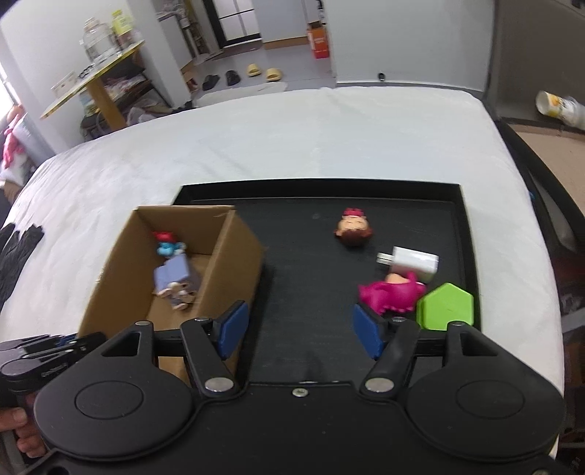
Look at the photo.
Camera distance of the surface at column 154, row 34?
Options: 1.28 meters | 1.83 meters | 2.62 meters | 3.75 meters
=> 1.28 meters
Determine whether the surface at column 149, row 100 or the surface at column 67, row 242 is closer to the camera.
Options: the surface at column 67, row 242 | the surface at column 149, row 100
=> the surface at column 67, row 242
Can you tell how far the surface at column 322, row 138 is from the camera?
Options: 2.02 meters | 0.99 meters | 0.48 meters | 4.14 meters
=> 0.48 meters
What's the z-distance of the surface at column 299, row 64 from the camera?
Options: 1.91 meters | 2.68 meters
=> 1.91 meters
Given the surface at column 253, row 277 and the surface at column 166, row 97, return the one closer to the camera.
Options: the surface at column 253, row 277 | the surface at column 166, row 97
=> the surface at column 253, row 277
